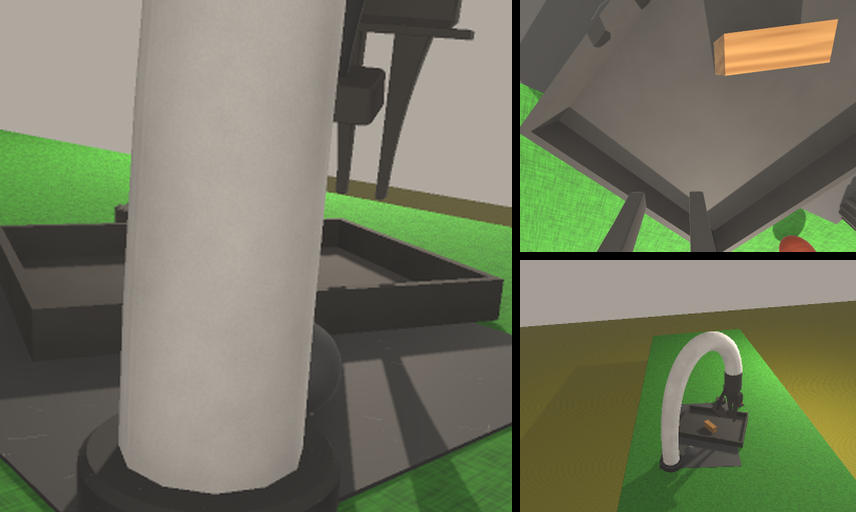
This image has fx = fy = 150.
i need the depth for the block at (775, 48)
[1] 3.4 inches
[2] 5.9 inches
[1]
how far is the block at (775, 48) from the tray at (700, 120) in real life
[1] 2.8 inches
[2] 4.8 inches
[1]
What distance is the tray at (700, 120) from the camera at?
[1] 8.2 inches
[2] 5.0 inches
[2]
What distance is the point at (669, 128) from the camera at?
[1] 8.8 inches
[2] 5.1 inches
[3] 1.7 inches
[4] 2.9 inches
[2]
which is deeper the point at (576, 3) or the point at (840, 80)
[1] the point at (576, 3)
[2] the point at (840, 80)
[2]
